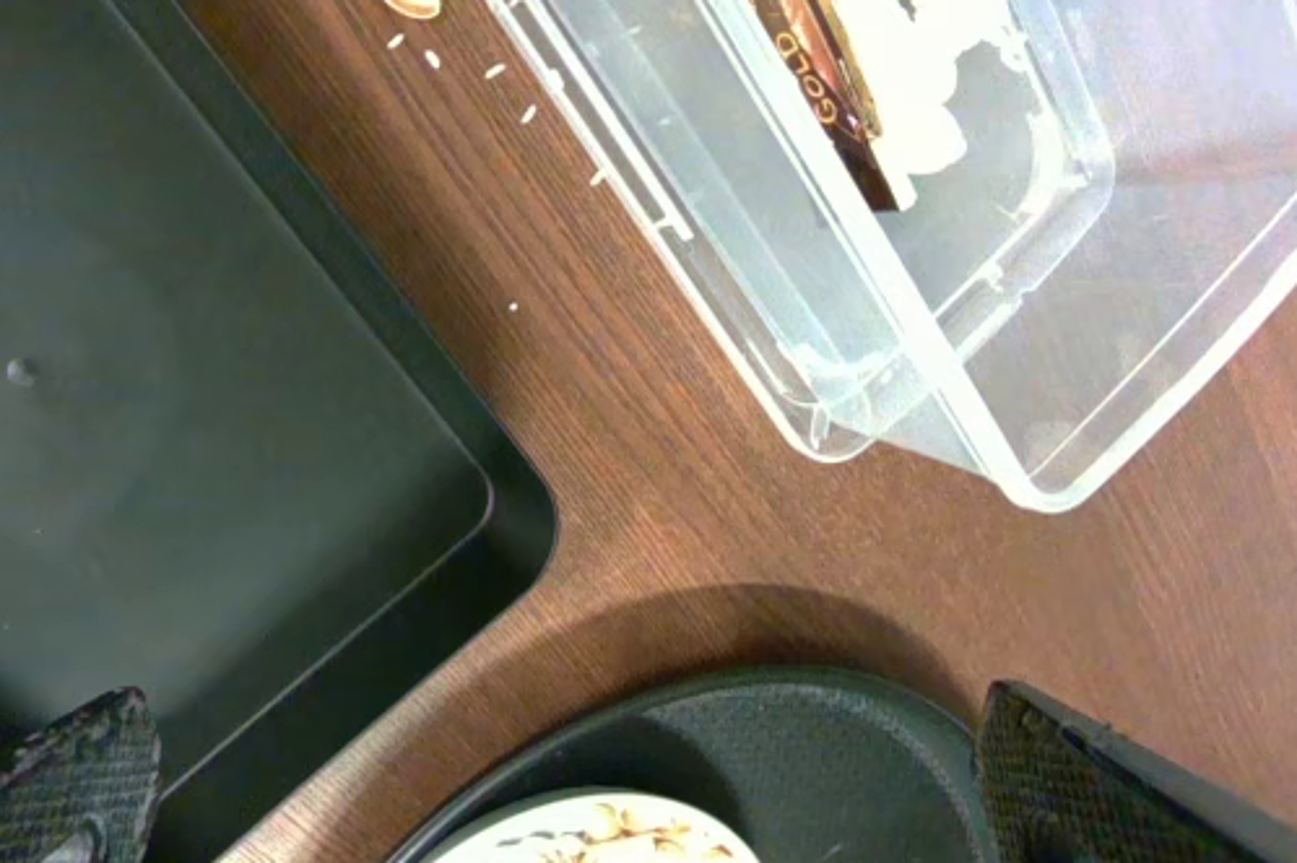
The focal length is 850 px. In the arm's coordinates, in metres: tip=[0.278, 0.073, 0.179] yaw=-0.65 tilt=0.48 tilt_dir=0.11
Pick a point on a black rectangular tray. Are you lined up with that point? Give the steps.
Black rectangular tray: pixel (136, 466)
Spot straight below the gripper: (364, 462)
Offset right in the picture ≈ -0.066 m
Offset up in the picture ≈ 0.003 m
Picture right, in the arm's axes = (cos(yaw), sin(yaw)) = (cos(-0.65), sin(-0.65)) = (0.796, -0.605)
Picture up, in the arm's axes = (-sin(yaw), cos(yaw)) = (0.605, 0.796)
Move = offset right * picture right + offset up * picture up = -0.066 * (0.796, -0.605) + 0.003 * (0.605, 0.796) = (-0.051, 0.042) m
Goal = tip + move = (0.278, 0.073) + (-0.051, 0.042) = (0.227, 0.115) m
Distance to move = sqrt((-0.051)^2 + 0.042^2) = 0.066 m
Lined up (within 0.02 m)? 0.066 >= 0.02, so no
